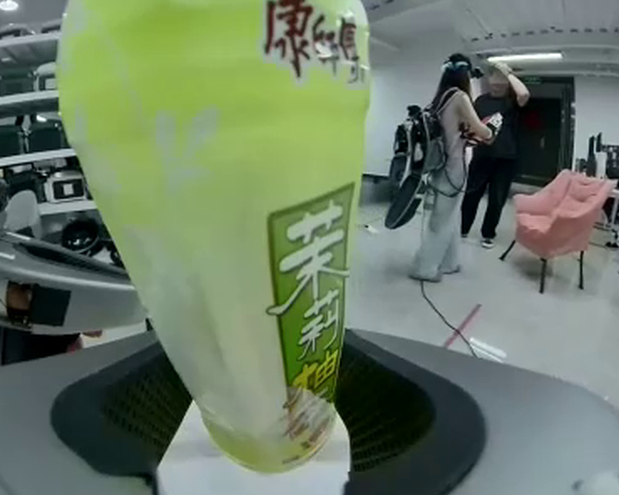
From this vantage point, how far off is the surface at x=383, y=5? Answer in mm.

2386 millimetres from the camera.

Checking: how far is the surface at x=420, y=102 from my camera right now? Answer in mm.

The surface at x=420, y=102 sits about 3683 millimetres away.

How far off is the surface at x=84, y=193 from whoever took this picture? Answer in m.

The camera is 1.41 metres from the surface at x=84, y=193.

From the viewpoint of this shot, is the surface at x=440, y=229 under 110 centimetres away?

no

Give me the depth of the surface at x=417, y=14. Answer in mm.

I'd estimate 2584 millimetres.

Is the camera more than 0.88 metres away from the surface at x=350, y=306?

yes

